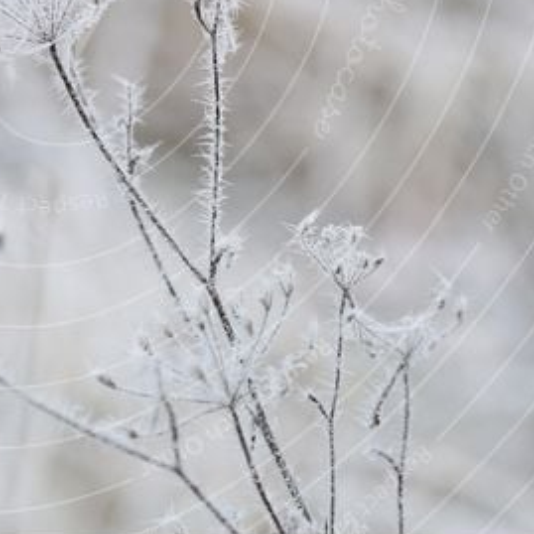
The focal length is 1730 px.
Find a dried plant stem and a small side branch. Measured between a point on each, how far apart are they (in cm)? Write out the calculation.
Dried plant stem: pixel (201, 280), depth ~ 37.8 cm
Small side branch: pixel (90, 429), depth ~ 35.8 cm
Gap in the image plane ~ 3.7 cm
Depth gap = 37.8 - 35.8 = 2.0 cm
Total distance = sqrt(gap in the image plane**2 + depth gap**2) = sqrt(3.7**2 + 2.0**2) = 4.2 cm
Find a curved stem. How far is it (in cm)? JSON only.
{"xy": [215, 74], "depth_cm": 39.8}
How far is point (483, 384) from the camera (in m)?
0.453
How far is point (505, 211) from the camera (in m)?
0.455
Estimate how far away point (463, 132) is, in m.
0.458
